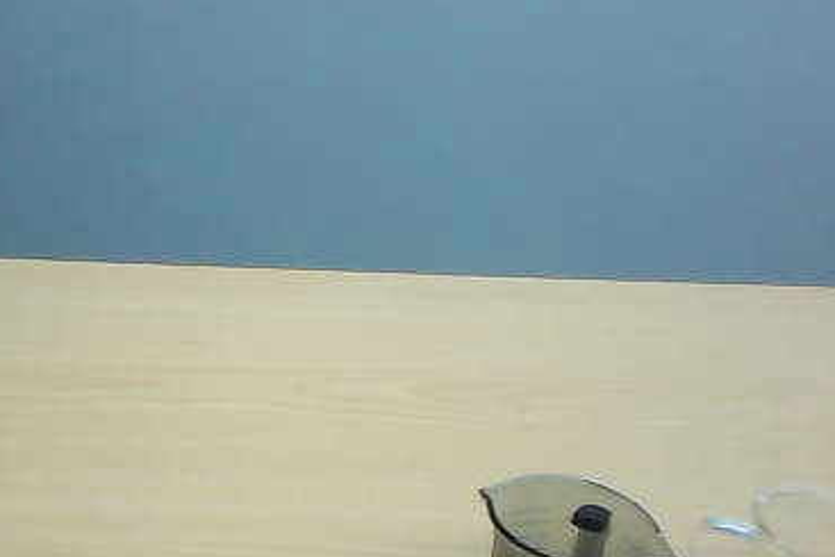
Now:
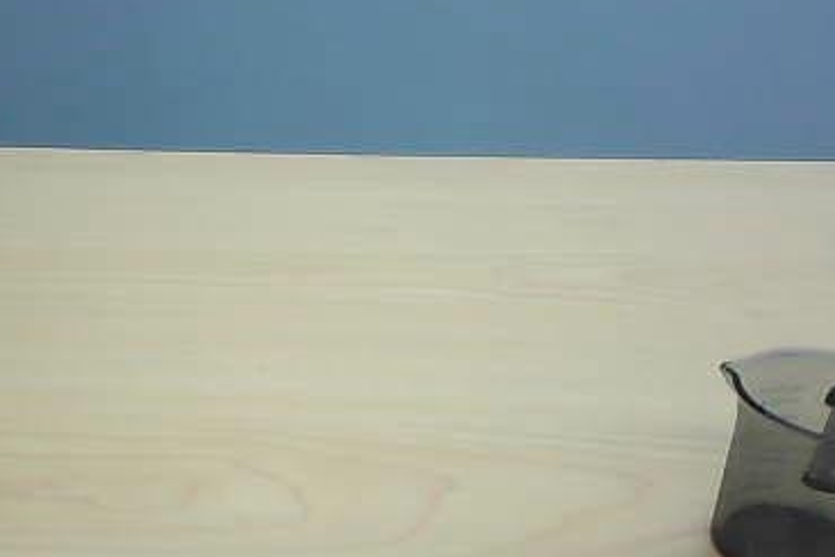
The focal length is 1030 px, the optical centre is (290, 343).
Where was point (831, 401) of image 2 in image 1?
[577, 521]
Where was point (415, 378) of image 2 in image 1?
[216, 496]
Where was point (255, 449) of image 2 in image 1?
out of view
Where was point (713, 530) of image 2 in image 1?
out of view
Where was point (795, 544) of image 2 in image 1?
out of view
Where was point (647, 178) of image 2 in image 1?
[442, 294]
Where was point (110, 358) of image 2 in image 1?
out of view
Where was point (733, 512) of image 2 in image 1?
out of view
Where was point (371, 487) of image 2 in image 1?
out of view
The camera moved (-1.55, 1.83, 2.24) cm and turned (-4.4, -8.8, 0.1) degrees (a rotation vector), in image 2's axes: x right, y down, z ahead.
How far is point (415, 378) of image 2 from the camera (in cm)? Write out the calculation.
Match in image 1: (216, 496)
Lens distortion: small
Corrected for the turn = (216, 496) rotated by (4.4, 8.8, -0.1) degrees = (375, 416)
Shift in x = 375 - 415 = -40 px
Pixels from centre = 375 - 290 = 85 px
Depth = (focal length × move right - pixels from centre × move ahead) / shift = (1030 × (-1.55) - 85 × 2.24) / (-40) = (-1596.5 - 190.4) / (-40) = -1786.9 / (-40) = 44.7 cm
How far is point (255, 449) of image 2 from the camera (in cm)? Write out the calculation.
Match in image 1: out of view, so can't triangulate
Depth ≈ 40.4 cm
